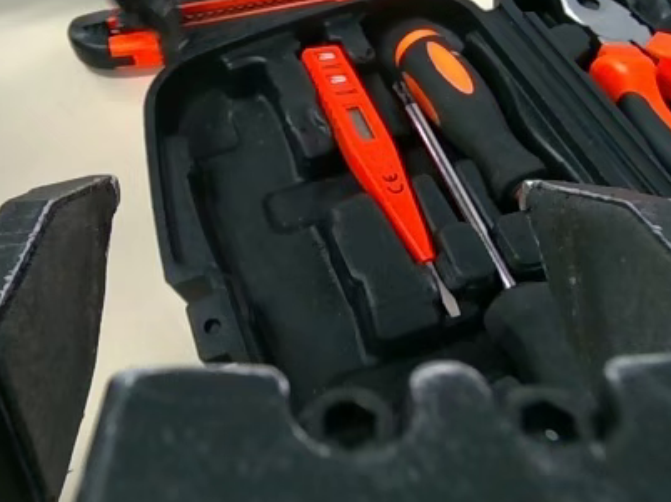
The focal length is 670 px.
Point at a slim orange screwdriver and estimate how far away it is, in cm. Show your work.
Pixel: (369, 149)
Edges: (366, 190), (404, 171)
Span in the image = sqrt((404 - 366)^2 + (190 - 171)^2) = 42 px
Real span: about 1.5 cm
Distance from the camera = focal length * real span / span in the image = 670 * 1.5 / 42 = 23.9 cm
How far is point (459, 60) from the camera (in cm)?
25.1
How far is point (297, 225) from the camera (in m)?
0.239
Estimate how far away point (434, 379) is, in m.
0.051
